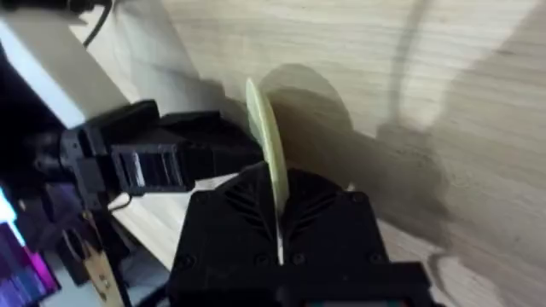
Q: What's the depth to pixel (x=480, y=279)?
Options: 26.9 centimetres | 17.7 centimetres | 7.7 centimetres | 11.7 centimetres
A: 17.7 centimetres
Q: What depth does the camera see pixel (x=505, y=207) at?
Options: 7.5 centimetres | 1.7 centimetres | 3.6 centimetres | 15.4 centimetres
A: 15.4 centimetres
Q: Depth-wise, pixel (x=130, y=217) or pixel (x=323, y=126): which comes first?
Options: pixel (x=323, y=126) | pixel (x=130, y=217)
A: pixel (x=323, y=126)
